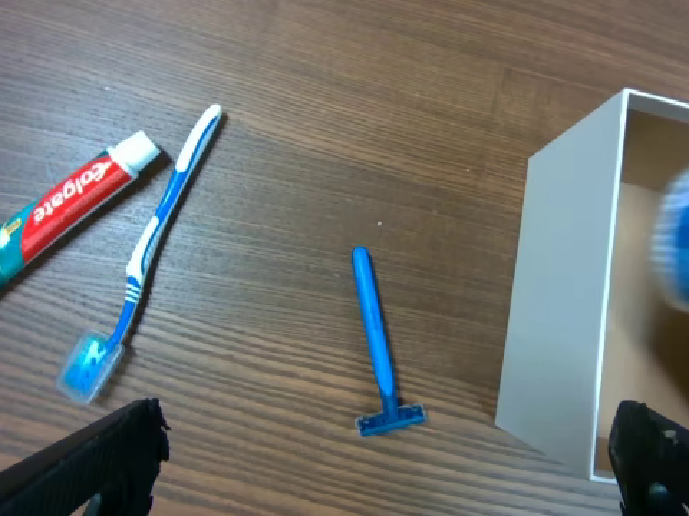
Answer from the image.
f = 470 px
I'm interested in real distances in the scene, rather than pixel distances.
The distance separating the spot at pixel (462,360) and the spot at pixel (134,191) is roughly 229 mm.
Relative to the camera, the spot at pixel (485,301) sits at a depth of 300 mm.
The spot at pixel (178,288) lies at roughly 289 mm from the camera.
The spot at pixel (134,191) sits 295 mm from the camera.
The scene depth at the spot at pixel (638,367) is 300 mm.
